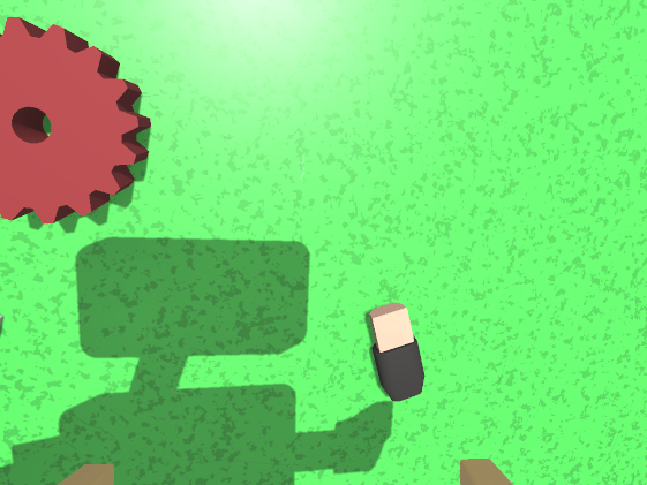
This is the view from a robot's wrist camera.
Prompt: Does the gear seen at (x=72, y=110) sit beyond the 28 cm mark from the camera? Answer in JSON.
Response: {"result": false}

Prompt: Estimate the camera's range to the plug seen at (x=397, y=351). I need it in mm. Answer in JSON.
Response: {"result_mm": 173}

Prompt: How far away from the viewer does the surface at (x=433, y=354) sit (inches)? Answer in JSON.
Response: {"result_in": 7.4}

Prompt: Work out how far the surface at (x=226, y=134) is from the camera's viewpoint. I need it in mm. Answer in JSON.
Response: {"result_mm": 155}

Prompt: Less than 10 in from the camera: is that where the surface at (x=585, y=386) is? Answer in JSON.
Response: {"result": true}

